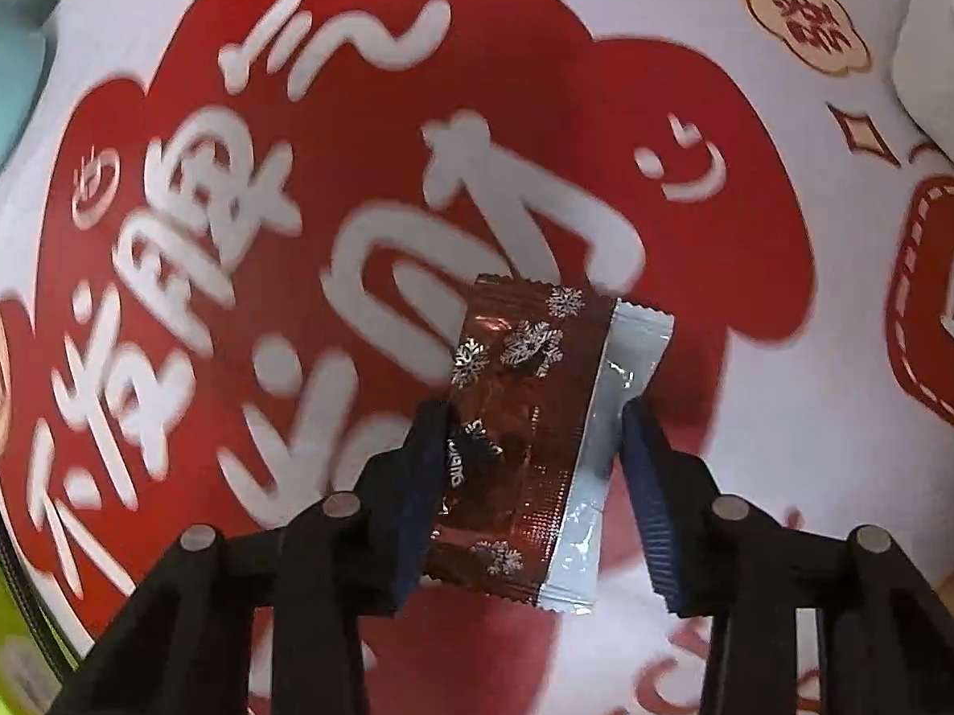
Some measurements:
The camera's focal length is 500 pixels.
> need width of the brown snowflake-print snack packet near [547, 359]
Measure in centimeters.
Around 4.0 cm
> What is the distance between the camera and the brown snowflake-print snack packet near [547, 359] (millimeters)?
Around 118 mm
